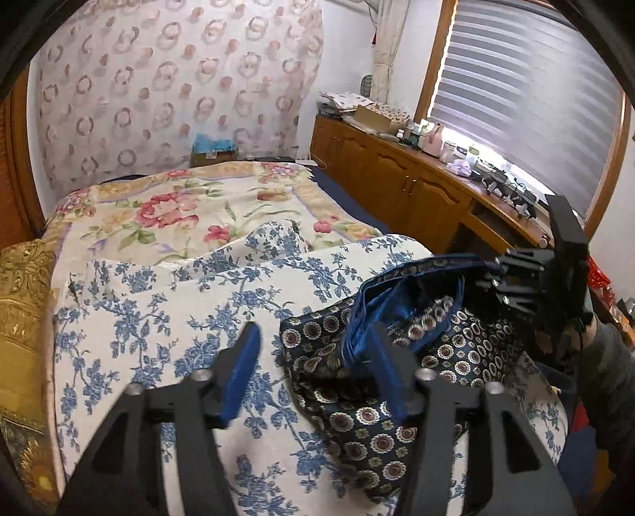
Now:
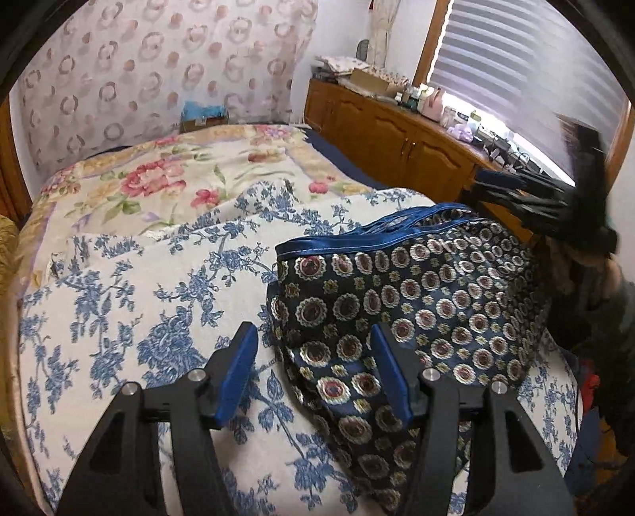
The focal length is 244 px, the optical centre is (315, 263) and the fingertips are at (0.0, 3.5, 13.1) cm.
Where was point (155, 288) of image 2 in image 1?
[188, 318]
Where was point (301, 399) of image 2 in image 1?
[303, 405]
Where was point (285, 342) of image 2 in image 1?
[292, 361]
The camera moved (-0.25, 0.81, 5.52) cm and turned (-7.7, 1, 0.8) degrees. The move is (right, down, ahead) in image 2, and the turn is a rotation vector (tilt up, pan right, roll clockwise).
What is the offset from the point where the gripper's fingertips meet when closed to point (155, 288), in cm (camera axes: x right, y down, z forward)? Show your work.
Same point in image 1: (188, 318)
Lens distortion: too large to triangulate
Estimated depth ~ 16.3 cm
Right of the camera ~ -12.7 cm
Down from the camera ~ 2.0 cm
Offset = (right, down, depth) - fingertips = (-12.7, 2.0, 16.3) - (0.0, 3.5, 13.1) = (-12.7, -1.5, 3.2) cm
Would the fingertips close on that exact spot? no
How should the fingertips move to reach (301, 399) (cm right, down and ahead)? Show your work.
Same point in image 1: (303, 405)
Lens distortion: too large to triangulate
Estimated depth ~ 12.8 cm
Right of the camera ~ -0.8 cm
Down from the camera ~ 8.1 cm
Offset = (right, down, depth) - fingertips = (-0.8, 8.1, 12.8) - (0.0, 3.5, 13.1) = (-0.8, 4.6, -0.3) cm
Would the fingertips close on that exact spot? no
